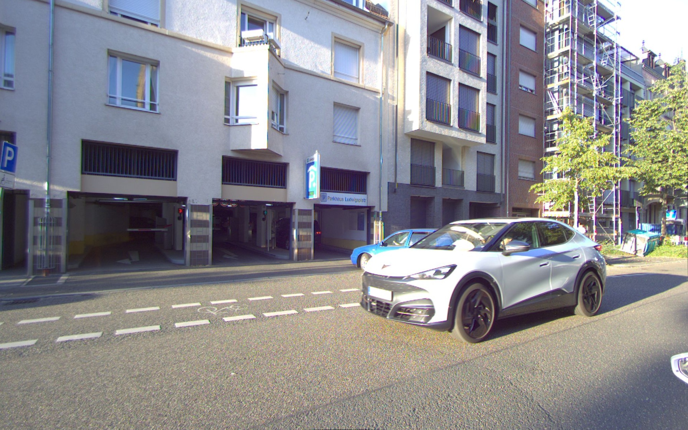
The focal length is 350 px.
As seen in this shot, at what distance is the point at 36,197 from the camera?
9.79 m

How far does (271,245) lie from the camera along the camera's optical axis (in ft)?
57.2

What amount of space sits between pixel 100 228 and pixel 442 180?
19.5 meters

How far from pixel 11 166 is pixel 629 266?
18885mm

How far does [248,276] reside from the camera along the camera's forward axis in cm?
1009

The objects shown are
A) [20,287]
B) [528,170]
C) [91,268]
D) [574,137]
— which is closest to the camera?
[20,287]

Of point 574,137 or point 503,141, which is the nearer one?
point 574,137

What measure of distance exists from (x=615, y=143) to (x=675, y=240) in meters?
7.72

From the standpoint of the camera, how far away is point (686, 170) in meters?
18.8

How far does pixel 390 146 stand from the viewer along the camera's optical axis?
16794mm

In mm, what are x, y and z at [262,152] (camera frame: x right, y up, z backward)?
(-3184, 2373, -13346)

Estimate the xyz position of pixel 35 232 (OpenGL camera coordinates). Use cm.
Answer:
(-861, -40, -977)

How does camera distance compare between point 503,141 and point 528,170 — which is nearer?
point 503,141

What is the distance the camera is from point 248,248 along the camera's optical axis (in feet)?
56.6

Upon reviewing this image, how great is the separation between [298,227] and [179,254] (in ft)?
15.1

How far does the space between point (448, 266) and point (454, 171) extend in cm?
1659

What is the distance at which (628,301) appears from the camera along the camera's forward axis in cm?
667

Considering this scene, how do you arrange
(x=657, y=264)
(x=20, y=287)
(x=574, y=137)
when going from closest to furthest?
(x=20, y=287), (x=657, y=264), (x=574, y=137)

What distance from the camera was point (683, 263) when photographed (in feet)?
46.7

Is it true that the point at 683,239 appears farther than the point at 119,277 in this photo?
Yes

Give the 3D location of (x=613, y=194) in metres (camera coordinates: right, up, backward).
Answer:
(23.56, 2.01, -31.16)

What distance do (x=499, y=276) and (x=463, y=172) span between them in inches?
626

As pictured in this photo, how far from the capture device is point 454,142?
19.8 m
